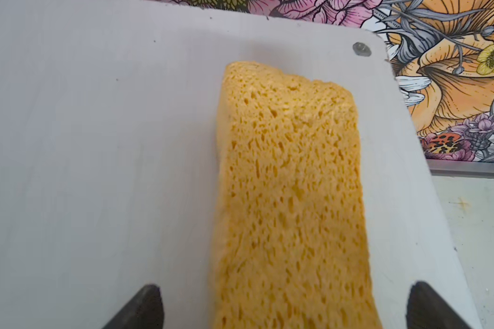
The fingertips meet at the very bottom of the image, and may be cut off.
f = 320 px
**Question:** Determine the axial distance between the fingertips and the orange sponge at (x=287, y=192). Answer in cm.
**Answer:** 2.5 centimeters along the approach axis.

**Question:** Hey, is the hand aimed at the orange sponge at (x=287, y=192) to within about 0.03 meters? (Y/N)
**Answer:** Y.

